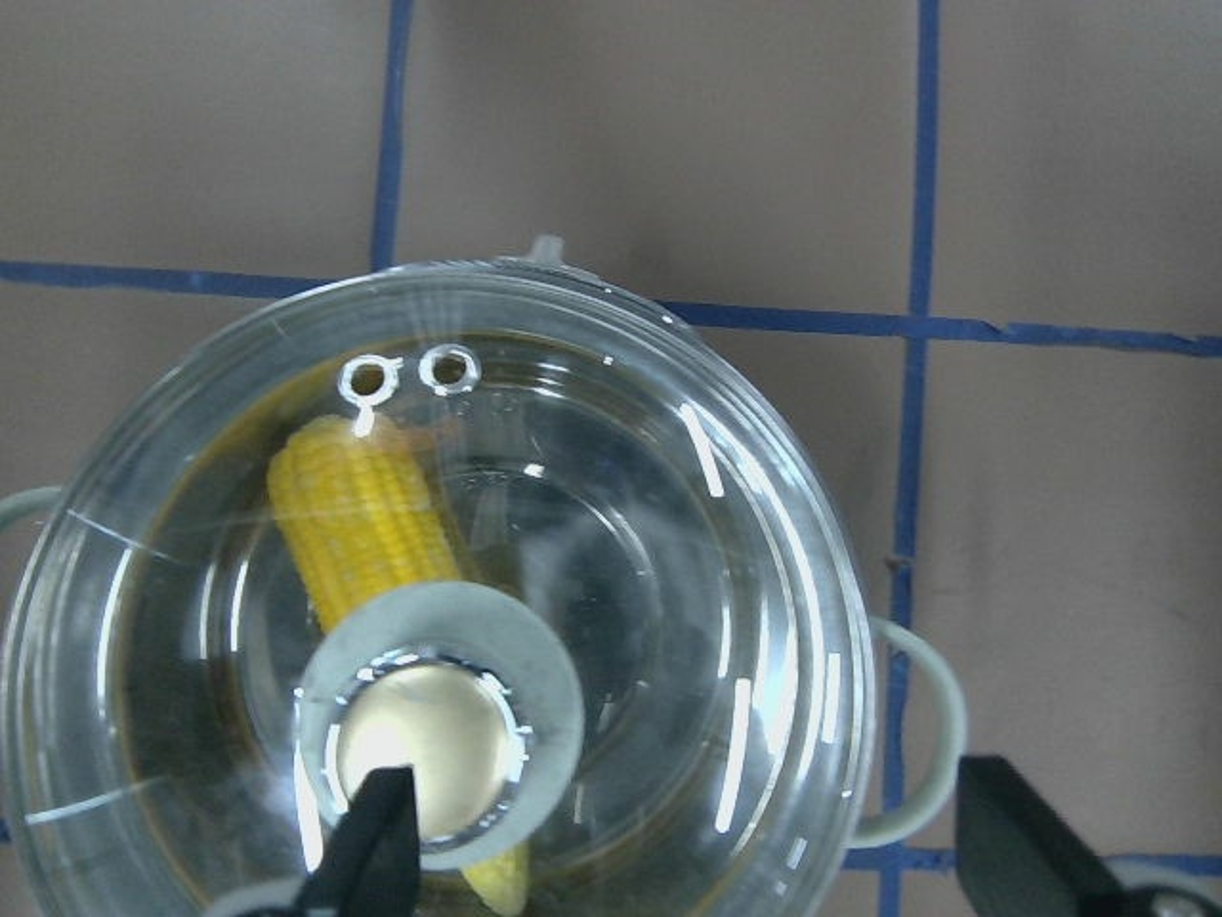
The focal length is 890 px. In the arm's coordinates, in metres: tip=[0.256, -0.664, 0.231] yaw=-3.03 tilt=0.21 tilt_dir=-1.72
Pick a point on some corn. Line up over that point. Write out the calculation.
Corn: at (354, 511)
Where the gripper would land: (621, 651)
Gap right in the picture ≈ -0.091 m
Gap up in the picture ≈ 0.054 m
Picture right, in the arm's axes = (cos(yaw), sin(yaw)) = (cos(-3.03), sin(-3.03)) = (-0.994, -0.111)
Picture up, in the arm's axes = (-sin(yaw), cos(yaw)) = (0.111, -0.994)
Move = gap right * picture right + gap up * picture up = -0.091 * (-0.994, -0.111) + 0.054 * (0.111, -0.994) = (0.096, -0.044) m
New position = tip + move = (0.256, -0.664) + (0.096, -0.044) = (0.352, -0.708) m
Length of the move = sqrt(0.096^2 + (-0.044)^2) = 0.106 m
Lined up before the move (within 0.02 m)? 0.106 >= 0.02, so no
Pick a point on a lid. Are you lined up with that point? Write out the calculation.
Lid: at (464, 524)
Where the gripper would land: (621, 651)
Gap right in the picture ≈ -0.062 m
Gap up in the picture ≈ 0.051 m
Picture right, in the arm's axes = (cos(yaw), sin(yaw)) = (cos(-3.03), sin(-3.03)) = (-0.994, -0.111)
Picture up, in the arm's axes = (-sin(yaw), cos(yaw)) = (0.111, -0.994)
Move = gap right * picture right + gap up * picture up = -0.062 * (-0.994, -0.111) + 0.051 * (0.111, -0.994) = (0.067, -0.044) m
New position = tip + move = (0.256, -0.664) + (0.067, -0.044) = (0.323, -0.708) m
Length of the move = sqrt(0.067^2 + (-0.044)^2) = 0.080 m
Lined up (within 0.02 m)? 0.080 >= 0.02, so no
